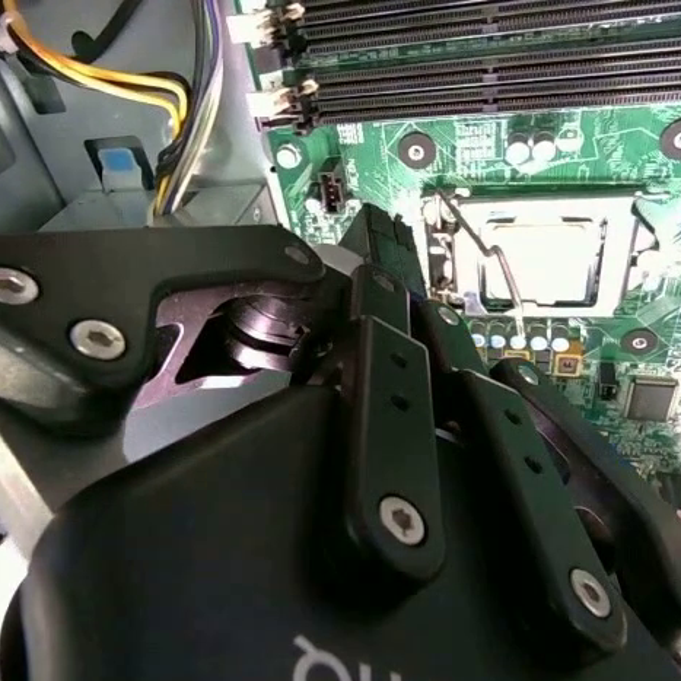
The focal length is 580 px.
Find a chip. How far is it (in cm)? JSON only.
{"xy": [651, 400], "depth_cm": 22.3}
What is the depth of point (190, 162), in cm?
19.6
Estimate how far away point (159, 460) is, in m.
0.069
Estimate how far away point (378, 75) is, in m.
0.166
